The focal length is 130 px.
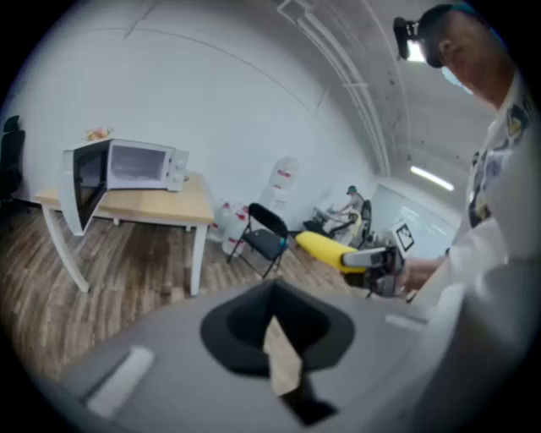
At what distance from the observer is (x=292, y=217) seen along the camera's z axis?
8.456 feet

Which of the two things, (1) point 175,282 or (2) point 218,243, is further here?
(2) point 218,243

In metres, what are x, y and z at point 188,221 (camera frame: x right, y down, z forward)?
(-0.396, 0.021, 0.542)

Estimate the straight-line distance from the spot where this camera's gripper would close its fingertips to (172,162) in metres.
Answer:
0.802

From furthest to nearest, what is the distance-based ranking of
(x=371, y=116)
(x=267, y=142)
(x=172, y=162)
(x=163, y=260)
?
(x=371, y=116), (x=267, y=142), (x=163, y=260), (x=172, y=162)

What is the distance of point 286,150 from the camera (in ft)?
5.800

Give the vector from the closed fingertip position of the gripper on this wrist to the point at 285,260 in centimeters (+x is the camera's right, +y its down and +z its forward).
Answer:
(18.7, 57.8, 165.1)

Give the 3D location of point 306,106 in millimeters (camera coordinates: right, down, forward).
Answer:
(525, -1665, 1542)

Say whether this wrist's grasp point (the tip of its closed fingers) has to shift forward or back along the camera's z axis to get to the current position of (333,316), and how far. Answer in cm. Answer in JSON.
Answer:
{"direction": "back", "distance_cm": 5.9}

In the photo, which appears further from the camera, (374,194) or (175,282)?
(374,194)

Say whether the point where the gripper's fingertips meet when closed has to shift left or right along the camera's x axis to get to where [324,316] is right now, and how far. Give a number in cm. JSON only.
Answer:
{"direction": "right", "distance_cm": 2.0}

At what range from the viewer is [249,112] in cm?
124.9

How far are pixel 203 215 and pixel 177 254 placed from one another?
893mm

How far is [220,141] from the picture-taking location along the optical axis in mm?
1268

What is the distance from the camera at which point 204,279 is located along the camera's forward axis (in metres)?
1.009

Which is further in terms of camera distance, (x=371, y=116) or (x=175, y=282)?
(x=371, y=116)

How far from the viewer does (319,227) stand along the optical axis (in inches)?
99.82

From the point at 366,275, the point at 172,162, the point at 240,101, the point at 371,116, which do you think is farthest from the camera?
the point at 371,116

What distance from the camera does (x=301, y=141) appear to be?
1815 millimetres

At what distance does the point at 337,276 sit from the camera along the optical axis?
1872 millimetres

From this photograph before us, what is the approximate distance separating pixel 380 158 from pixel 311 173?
277.4 centimetres

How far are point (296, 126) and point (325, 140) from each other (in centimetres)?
73.5

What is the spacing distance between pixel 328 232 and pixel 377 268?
2549 mm

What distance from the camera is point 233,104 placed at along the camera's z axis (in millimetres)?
1119

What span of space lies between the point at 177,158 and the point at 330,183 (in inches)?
111.84

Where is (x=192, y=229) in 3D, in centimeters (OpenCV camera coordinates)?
(-105.9, 17.1, 153.9)

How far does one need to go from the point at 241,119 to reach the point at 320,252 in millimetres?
1642
